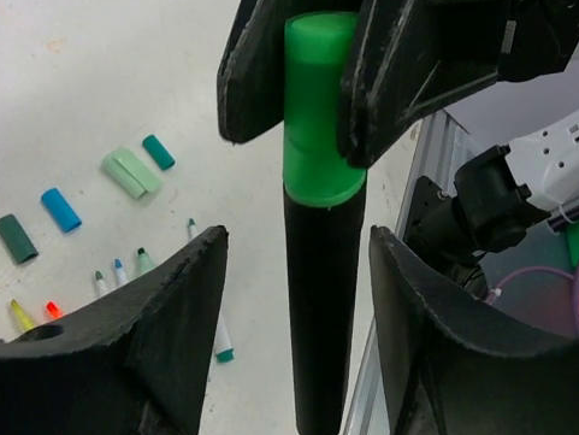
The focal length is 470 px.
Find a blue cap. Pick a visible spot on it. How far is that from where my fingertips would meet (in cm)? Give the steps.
Where the fingertips would meet: pixel (304, 232), depth ≈ 14.8 cm
Blue cap: pixel (53, 201), depth ≈ 31.6 cm
Forward = object depth - fingertip depth = 31.6 - 14.8 = 16.8 cm
Right of the fingertips ≈ -18.0 cm
Down from the fingertips ≈ 0.8 cm
Straight-line distance = √(forward² + right² + down²) = √(16.8² + (-18.0)² + 0.8²) = 24.6 cm
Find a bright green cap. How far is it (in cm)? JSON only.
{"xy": [318, 177], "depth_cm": 8.5}
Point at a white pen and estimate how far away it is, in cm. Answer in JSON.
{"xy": [222, 354], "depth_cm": 33.3}
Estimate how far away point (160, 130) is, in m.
0.411
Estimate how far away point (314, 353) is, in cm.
10.4
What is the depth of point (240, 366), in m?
0.341
